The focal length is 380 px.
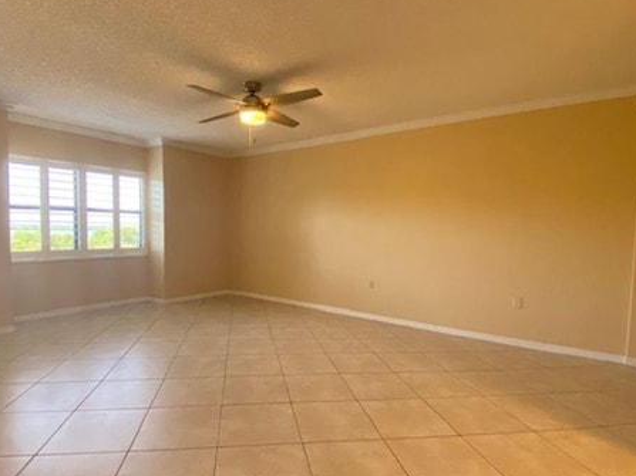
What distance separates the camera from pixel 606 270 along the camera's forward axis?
13.7 ft

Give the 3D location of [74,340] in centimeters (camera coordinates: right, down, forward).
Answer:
(-283, 119, 403)

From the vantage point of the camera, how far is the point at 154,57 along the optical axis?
3075 mm

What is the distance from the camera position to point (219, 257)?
7060 millimetres

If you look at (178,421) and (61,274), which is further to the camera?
(61,274)

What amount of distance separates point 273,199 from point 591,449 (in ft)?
17.4

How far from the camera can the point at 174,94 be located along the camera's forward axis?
155 inches

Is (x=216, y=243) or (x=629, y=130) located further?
(x=216, y=243)

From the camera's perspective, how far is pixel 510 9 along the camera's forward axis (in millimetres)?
2655

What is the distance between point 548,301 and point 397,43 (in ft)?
10.7

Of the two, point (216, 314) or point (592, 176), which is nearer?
point (592, 176)

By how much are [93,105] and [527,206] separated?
5.17m

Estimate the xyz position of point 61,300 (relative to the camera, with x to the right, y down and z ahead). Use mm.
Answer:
(-3782, 925, 5130)

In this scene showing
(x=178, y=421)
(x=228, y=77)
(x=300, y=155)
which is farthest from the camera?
(x=300, y=155)

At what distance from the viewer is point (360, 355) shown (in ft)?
13.1

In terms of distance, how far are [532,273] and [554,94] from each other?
1.92 metres

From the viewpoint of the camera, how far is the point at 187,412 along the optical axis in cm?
255

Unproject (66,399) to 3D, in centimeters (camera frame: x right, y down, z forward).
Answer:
(-192, 124, 263)

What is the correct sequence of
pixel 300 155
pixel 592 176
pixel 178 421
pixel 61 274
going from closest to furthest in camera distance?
1. pixel 178 421
2. pixel 592 176
3. pixel 61 274
4. pixel 300 155

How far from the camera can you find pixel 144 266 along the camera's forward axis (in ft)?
20.5

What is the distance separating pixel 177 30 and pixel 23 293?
4252 millimetres

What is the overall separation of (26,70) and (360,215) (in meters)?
4.33

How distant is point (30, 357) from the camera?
11.3 ft
